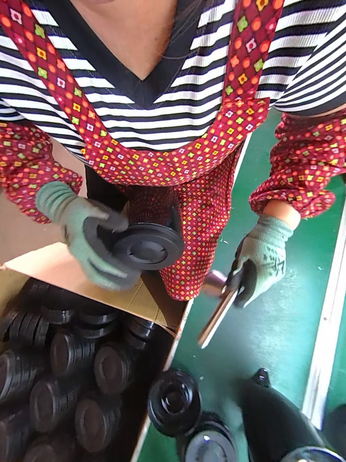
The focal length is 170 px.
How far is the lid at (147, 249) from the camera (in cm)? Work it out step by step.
Edges: (111, 249), (183, 249)
Actual size ≈ 12.1 cm
Size in pixels = 183 - 111 = 72 px
Depth = focal length × actual size / size in pixels = 170 × 12.1 / 72 = 28.6 cm
